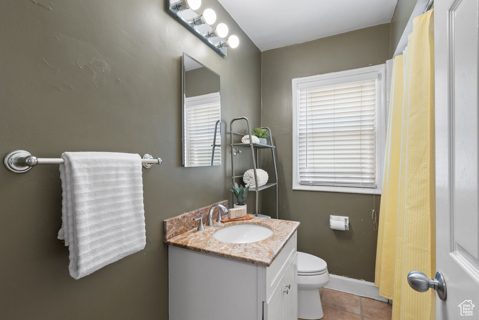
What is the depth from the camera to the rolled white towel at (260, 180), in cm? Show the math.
Opposite edges: (242, 178), (268, 178)
Real size across the line of sight: about 21.2 cm
Apparent size = 268 - 242 = 26 px
Focal length: about 230 px
Depth = focal length * real size / apparent size = 230 * 21.2 / 26 = 187.5 cm
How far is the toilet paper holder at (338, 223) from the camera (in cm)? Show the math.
Opposite edges: (329, 222), (349, 222)
Real size across the line of sight: about 17.3 cm
Apparent size = 349 - 329 = 20 px
Depth = focal length * real size / apparent size = 230 * 17.3 / 20 = 198.9 cm
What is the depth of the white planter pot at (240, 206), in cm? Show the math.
Opposite edges: (233, 207), (246, 207)
Real size across the line of sight: about 9.3 cm
Apparent size = 246 - 233 = 13 px
Depth = focal length * real size / apparent size = 230 * 9.3 / 13 = 164.5 cm
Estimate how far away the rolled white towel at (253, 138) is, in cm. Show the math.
Opposite edges: (241, 139), (259, 139)
Real size across the line of sight: about 14.4 cm
Apparent size = 259 - 241 = 18 px
Depth = focal length * real size / apparent size = 230 * 14.4 / 18 = 184.0 cm
